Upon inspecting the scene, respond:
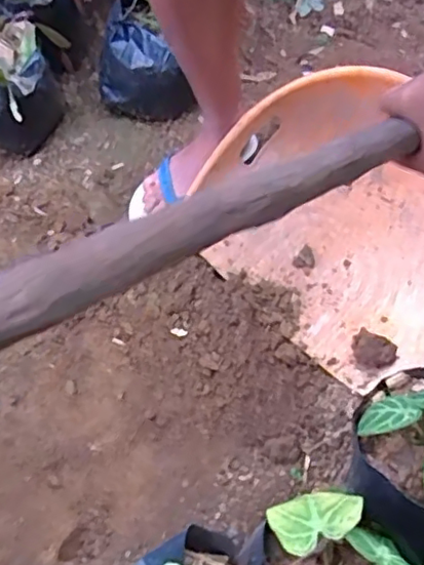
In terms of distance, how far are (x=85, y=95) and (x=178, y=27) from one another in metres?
0.40

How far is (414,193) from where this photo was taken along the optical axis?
95.9 centimetres

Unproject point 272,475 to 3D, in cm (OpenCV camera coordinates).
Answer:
(7.1, 22.5, 71.5)

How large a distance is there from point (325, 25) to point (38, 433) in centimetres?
88.5

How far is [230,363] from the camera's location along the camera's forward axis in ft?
2.51

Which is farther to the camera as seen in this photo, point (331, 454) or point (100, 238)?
point (331, 454)

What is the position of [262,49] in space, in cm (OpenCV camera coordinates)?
(9.3, -42.8, 112.8)

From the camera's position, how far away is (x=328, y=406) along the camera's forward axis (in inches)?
29.83

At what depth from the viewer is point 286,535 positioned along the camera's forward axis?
0.51 meters

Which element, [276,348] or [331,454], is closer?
[331,454]

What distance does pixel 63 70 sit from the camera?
3.354 ft

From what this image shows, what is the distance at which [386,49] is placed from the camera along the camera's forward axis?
112.8 centimetres

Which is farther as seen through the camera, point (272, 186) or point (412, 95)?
point (412, 95)

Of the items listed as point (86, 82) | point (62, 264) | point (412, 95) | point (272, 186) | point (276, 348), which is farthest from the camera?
point (86, 82)

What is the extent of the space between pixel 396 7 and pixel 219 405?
871mm

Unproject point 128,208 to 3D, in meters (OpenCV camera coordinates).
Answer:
(-0.120, -0.107, 0.905)

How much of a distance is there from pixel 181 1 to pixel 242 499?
1.791 feet

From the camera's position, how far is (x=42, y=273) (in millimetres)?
331

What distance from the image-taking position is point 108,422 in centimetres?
78.4

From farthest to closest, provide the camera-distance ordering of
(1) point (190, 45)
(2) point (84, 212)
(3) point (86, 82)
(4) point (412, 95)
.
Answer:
(3) point (86, 82)
(2) point (84, 212)
(1) point (190, 45)
(4) point (412, 95)

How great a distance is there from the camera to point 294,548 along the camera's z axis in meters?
0.49

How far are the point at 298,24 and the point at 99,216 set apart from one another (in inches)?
22.54

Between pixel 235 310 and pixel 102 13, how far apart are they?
61.4 centimetres
